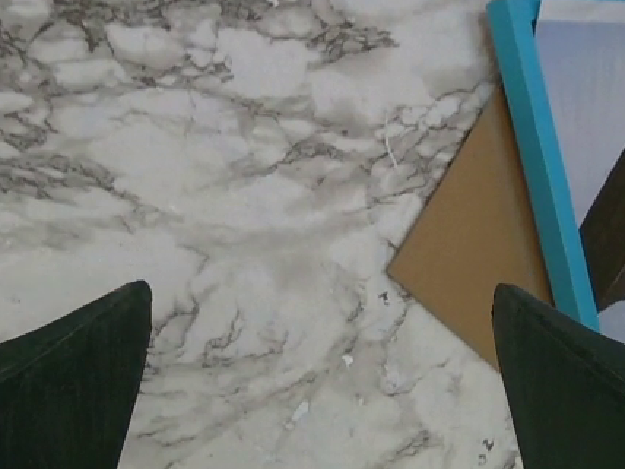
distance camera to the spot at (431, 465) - 37.7 centimetres
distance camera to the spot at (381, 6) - 37.9 centimetres
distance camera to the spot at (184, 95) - 31.7 centimetres
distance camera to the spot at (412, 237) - 37.6 centimetres
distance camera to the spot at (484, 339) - 39.8 centimetres
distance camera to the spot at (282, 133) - 34.1 centimetres
